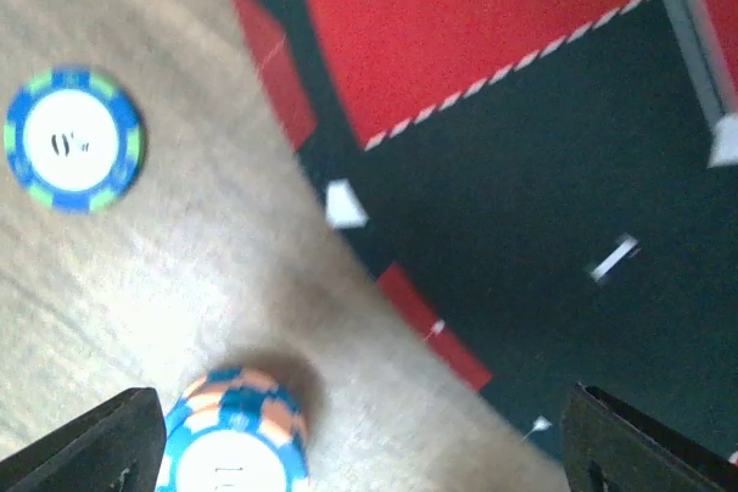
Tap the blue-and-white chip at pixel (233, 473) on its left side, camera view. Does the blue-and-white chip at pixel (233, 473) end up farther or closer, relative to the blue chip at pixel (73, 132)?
farther
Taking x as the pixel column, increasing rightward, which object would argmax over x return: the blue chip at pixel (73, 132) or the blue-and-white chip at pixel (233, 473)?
the blue-and-white chip
